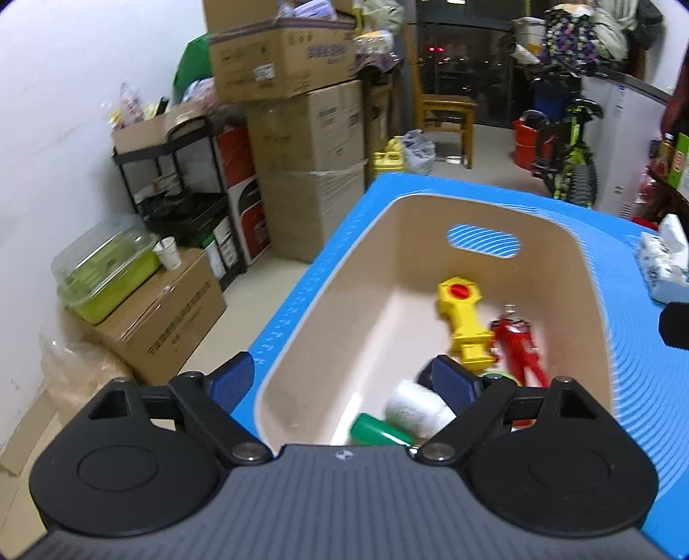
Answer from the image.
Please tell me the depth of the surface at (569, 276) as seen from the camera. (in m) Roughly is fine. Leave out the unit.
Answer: 0.26
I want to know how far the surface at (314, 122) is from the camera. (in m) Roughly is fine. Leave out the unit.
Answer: 0.85
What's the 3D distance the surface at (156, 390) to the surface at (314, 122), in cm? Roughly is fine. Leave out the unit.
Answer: 91
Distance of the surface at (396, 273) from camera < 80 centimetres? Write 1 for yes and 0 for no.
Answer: 1
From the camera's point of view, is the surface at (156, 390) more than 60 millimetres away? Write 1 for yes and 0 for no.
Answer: 1
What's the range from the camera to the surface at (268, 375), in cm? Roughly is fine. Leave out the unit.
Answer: 17
